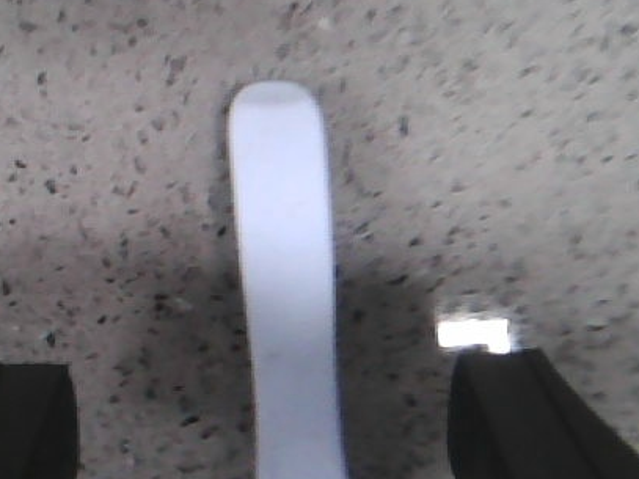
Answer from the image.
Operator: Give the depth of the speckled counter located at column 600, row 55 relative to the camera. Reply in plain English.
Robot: Around 6.7 in.
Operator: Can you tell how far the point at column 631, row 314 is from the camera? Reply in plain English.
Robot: Somewhere near 6.6 in.
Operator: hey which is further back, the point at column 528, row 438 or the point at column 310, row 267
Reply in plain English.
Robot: The point at column 310, row 267, I'd say.
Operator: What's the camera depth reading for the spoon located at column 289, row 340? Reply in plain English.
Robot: Maybe 5.7 in.
